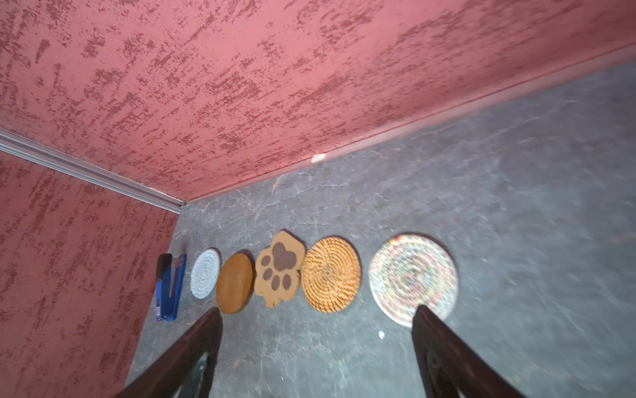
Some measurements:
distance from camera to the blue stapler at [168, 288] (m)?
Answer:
0.552
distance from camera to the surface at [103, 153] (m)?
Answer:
0.546
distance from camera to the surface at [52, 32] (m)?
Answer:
0.290
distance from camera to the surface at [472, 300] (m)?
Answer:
0.250
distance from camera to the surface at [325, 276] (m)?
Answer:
0.357
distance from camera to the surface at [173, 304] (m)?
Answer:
0.548
